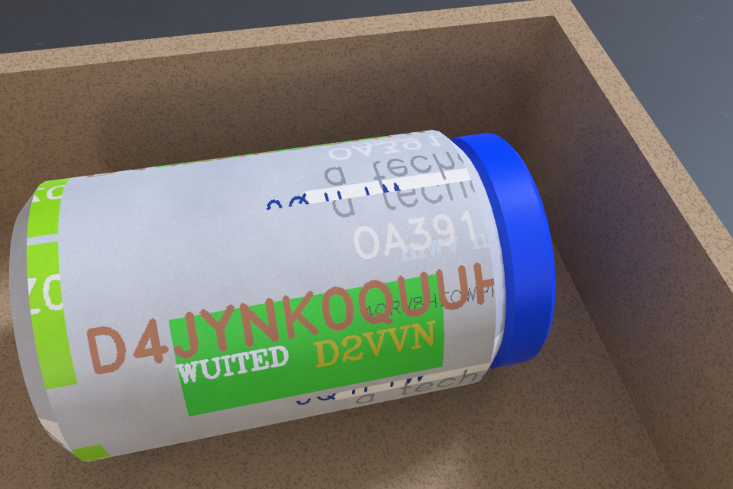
depth check: the point at (269,141) beyond the jar near (275,286)?
=> yes
What's the camera's distance to the point at (160,94) (centimeters)? Tell me briefly.
=> Estimated at 24.1cm.
What's the z-distance of the point at (340,389) from the camera (centimeters)? Tell me briefly.
=> Approximately 19.1cm.
